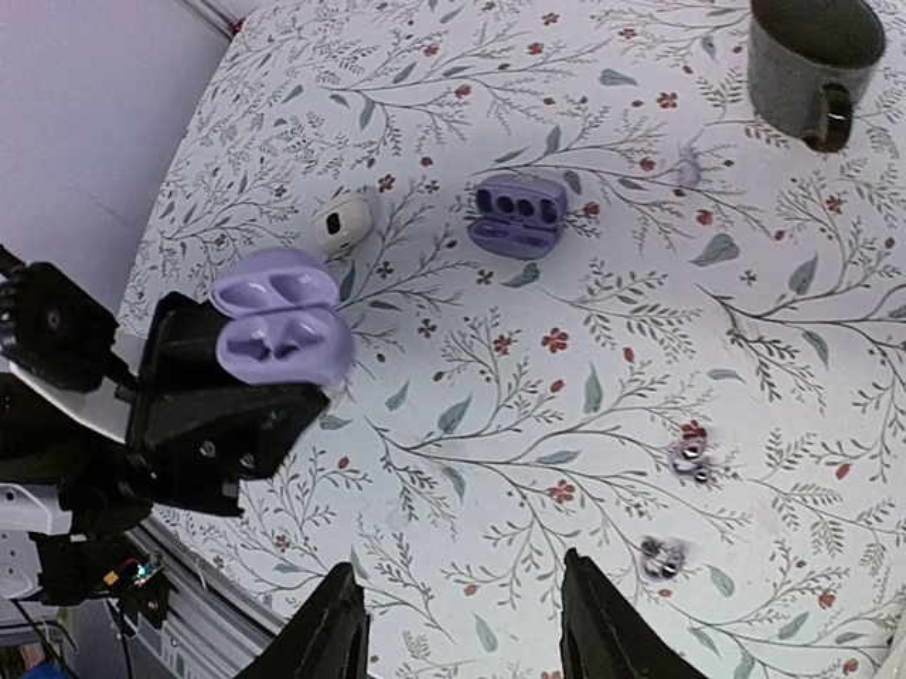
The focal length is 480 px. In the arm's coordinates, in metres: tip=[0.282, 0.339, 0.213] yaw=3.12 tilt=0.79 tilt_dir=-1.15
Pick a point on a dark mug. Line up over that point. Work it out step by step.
Dark mug: at (816, 50)
Spot straight below the gripper: (593, 497)
Error right in the image ≈ 0.199 m
Error up in the image ≈ 0.263 m
Image right, in the arm's axes = (cos(yaw), sin(yaw)) = (cos(3.12), sin(3.12)) = (-1.000, 0.022)
Image up, in the arm's axes = (-sin(yaw), cos(yaw)) = (-0.022, -1.000)
Move = error right × image right + error up × image up = 0.199 × (-1.000, 0.022) + 0.263 × (-0.022, -1.000) = (-0.205, -0.259) m
Target = tip + move = (0.282, 0.339) + (-0.205, -0.259) = (0.077, 0.080) m
Distance to move = √((-0.205)² + (-0.259)²) = 0.330 m
Lined up before moving (within 0.02 m)? 0.330 ≥ 0.02, so no
